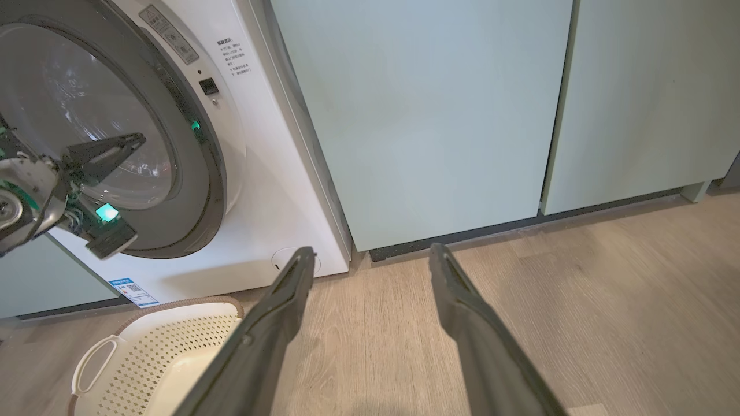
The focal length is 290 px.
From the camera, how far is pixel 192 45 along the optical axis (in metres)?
0.399

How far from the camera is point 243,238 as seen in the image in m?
0.617

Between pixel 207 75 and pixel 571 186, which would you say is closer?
pixel 207 75

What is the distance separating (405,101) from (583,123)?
33.6 cm

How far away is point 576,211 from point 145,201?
0.926 meters

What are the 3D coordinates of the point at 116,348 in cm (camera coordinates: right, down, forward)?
(-50.7, 27.8, 53.6)

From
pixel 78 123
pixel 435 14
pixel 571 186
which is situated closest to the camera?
pixel 435 14

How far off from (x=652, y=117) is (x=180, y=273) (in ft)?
3.488

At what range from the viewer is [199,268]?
67.3 cm

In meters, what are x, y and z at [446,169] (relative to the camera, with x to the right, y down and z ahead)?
(0.148, -0.077, 0.546)

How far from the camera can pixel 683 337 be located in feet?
1.480

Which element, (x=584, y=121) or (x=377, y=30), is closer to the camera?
(x=377, y=30)

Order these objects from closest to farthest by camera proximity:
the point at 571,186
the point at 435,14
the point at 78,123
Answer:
the point at 435,14
the point at 78,123
the point at 571,186

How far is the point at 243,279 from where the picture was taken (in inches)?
27.76

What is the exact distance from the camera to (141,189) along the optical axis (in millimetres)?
526

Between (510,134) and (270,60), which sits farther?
(510,134)

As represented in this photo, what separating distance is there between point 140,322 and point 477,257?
75.9 centimetres

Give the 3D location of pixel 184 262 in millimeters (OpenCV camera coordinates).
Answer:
(-441, 127, 659)

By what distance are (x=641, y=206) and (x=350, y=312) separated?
0.775 m

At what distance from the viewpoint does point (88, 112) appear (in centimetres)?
45.3

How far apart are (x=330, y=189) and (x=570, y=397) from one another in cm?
54.3

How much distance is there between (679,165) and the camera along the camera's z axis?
0.576 meters

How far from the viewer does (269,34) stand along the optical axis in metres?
0.391
